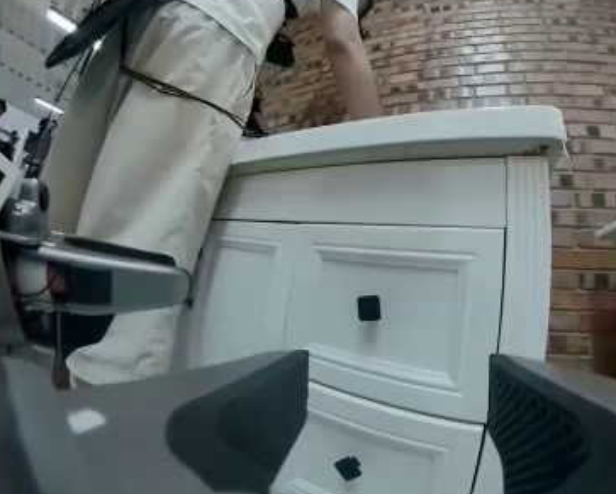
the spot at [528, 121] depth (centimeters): 19
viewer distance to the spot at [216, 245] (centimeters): 55
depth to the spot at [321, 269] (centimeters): 37
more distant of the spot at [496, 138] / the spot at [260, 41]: spot at [260, 41]
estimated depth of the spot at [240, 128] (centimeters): 50
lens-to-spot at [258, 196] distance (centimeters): 49
